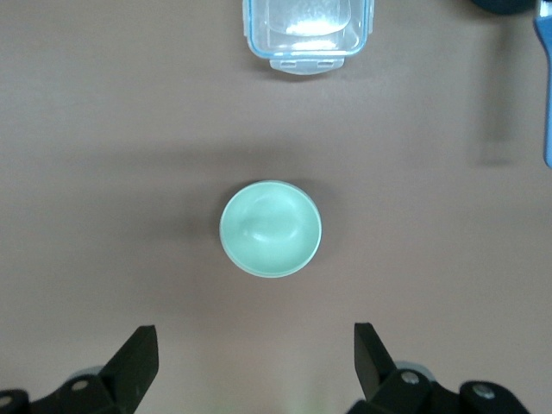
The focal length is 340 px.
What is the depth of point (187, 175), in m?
0.473
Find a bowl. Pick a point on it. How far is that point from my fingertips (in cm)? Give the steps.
Where the fingertips would meet: pixel (256, 329), depth ≈ 16.4 cm
Bowl: pixel (271, 223), depth ≈ 48.6 cm
Ahead = object depth - fingertip depth = 48.6 - 16.4 = 32.2 cm
Right of the fingertips ≈ 0.1 cm
Down from the fingertips ≈ -3.7 cm
Total distance = √(ahead² + right² + down²) = √(32.2² + 0.1² + (-3.7)²) = 32.4 cm
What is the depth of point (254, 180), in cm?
47.3
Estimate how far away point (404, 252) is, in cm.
49.5
